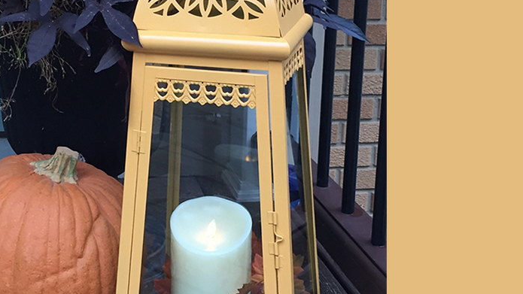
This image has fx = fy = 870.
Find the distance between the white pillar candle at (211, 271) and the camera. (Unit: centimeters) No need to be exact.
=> 92 centimeters
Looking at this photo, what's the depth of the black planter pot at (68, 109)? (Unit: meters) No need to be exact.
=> 1.19 meters
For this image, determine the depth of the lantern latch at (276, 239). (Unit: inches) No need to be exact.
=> 35 inches
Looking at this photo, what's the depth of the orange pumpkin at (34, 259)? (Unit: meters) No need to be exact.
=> 0.96 meters
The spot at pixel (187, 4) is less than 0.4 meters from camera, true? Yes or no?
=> no
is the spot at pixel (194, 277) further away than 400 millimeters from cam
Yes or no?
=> yes
